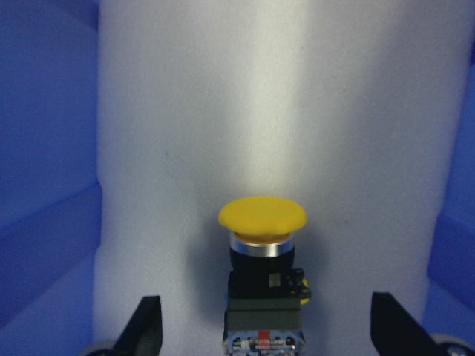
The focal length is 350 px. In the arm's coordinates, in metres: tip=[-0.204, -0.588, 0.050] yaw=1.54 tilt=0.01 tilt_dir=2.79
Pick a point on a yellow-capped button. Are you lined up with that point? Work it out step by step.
Yellow-capped button: pixel (260, 219)
Going straight down, the gripper lands at: (264, 302)
Error right in the image ≈ -0.001 m
Error up in the image ≈ 0.039 m
Image right, in the arm's axes = (cos(yaw), sin(yaw)) = (cos(1.54), sin(1.54)) = (0.031, 1.000)
Image up, in the arm's axes = (-sin(yaw), cos(yaw)) = (-1.000, 0.031)
Move = error right · image right + error up · image up = -0.001 · (0.031, 1.000) + 0.039 · (-1.000, 0.031) = (-0.039, 0.000) m
Target = tip + move = (-0.204, -0.588) + (-0.039, 0.000) = (-0.243, -0.588) m
Length of the move = √((-0.039)² + 0.000²) = 0.039 m
Lined up (within 0.02 m)? 0.039 ≥ 0.02, so no
